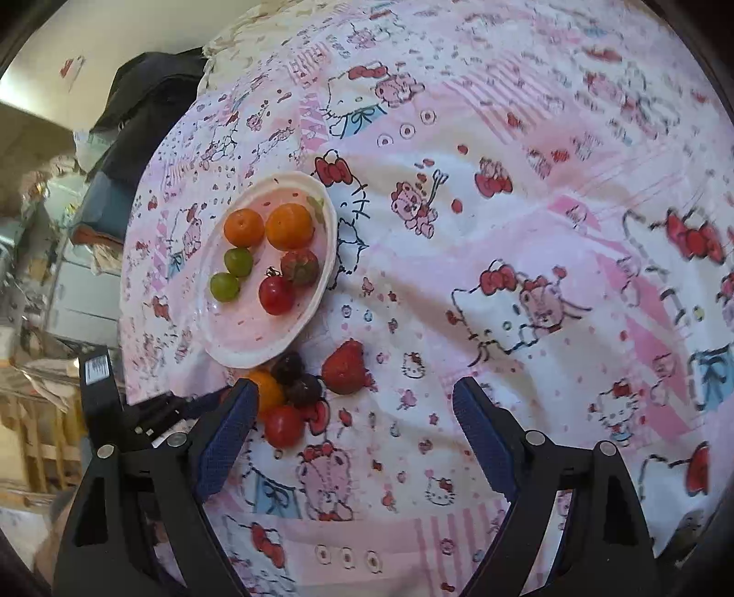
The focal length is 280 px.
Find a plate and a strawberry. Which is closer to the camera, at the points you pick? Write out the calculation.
Plate: at (241, 336), depth ≈ 26.4 cm
Strawberry: at (342, 372), depth ≈ 18.1 cm
Depths: 18.1 < 26.4
Closer to the camera: strawberry
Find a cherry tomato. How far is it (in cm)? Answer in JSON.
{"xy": [284, 421], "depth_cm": 19.2}
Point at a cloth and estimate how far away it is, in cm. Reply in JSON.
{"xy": [533, 202], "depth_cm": 15.1}
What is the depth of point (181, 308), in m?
0.335
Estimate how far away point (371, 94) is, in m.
0.235
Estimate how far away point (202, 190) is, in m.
0.370
